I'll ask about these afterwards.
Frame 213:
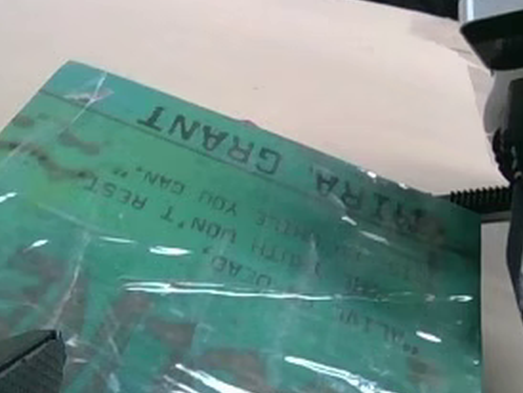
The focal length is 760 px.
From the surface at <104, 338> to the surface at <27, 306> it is 2 cm.
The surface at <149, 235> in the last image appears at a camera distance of 23 cm.
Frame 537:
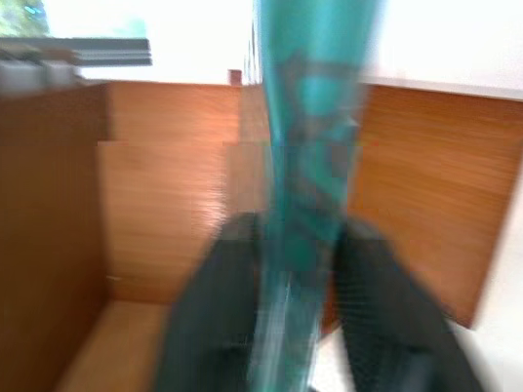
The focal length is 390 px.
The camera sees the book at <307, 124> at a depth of 8 cm.
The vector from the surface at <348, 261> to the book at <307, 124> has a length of 3 cm.
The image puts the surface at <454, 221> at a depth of 25 cm.
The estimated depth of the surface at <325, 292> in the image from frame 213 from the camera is 23 cm.
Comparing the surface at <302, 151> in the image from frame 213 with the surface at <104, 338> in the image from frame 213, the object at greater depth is the surface at <302, 151> in the image from frame 213.
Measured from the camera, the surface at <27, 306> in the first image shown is 19 cm away.
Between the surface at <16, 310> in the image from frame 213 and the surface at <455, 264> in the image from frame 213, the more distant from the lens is the surface at <455, 264> in the image from frame 213.
